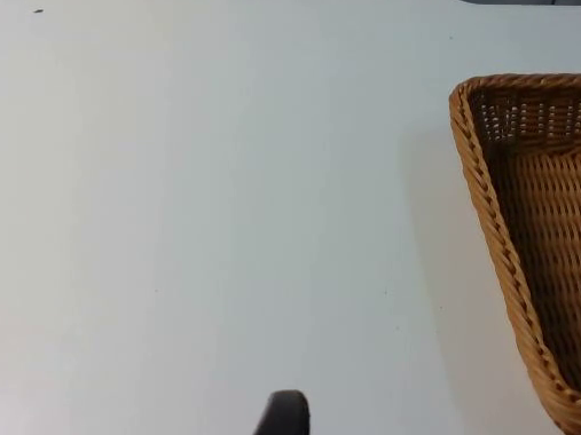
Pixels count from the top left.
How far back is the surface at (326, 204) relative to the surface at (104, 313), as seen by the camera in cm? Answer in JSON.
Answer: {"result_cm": 7.2}
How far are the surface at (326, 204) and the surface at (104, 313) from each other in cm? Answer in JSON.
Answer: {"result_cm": 18.5}
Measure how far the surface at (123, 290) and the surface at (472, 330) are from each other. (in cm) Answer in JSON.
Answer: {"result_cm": 24.0}
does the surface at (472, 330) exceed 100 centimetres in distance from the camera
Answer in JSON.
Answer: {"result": false}
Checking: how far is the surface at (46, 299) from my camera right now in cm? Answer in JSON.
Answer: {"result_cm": 48.4}
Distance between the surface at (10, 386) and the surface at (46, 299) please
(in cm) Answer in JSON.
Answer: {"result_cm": 6.7}
